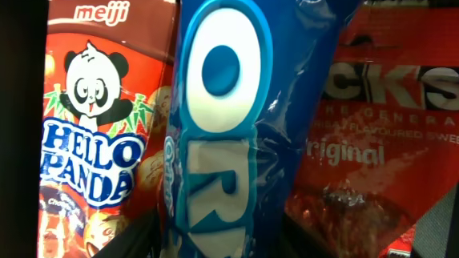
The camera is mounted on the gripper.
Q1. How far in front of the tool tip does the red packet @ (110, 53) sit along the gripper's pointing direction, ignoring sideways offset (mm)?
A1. Around 23 millimetres forward.

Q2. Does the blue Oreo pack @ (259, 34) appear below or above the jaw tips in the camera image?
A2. The blue Oreo pack @ (259, 34) appears above the jaw tips in the camera image.

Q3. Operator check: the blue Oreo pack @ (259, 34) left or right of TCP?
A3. Should be right.

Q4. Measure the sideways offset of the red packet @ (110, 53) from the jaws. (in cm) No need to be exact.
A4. 3 centimetres to the left, more or less.

